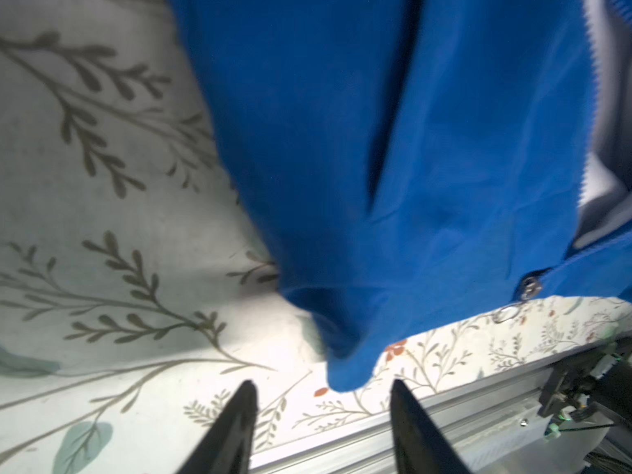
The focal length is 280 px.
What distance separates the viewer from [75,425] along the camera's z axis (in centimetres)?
10.2

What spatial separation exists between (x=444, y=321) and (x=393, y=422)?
8.4 centimetres

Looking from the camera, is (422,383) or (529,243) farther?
(422,383)

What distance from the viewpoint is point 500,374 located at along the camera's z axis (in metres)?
0.240

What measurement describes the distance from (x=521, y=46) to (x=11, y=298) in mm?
158

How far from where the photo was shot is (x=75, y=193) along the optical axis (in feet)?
0.257

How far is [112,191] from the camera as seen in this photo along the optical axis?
82 millimetres

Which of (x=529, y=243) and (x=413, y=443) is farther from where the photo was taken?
(x=529, y=243)

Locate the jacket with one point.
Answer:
(395,162)

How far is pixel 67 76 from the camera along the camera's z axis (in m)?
0.070

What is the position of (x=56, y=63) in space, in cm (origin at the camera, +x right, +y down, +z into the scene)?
(-6.3, -4.0, 6.8)

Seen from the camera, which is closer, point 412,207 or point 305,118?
point 305,118

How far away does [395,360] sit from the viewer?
169 mm

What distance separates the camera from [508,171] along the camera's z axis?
0.088 metres

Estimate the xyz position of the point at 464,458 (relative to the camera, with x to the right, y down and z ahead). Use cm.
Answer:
(14.4, 20.1, 26.5)

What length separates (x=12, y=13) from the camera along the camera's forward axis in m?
0.063

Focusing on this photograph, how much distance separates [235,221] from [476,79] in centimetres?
8.5

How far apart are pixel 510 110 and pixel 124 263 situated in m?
0.125
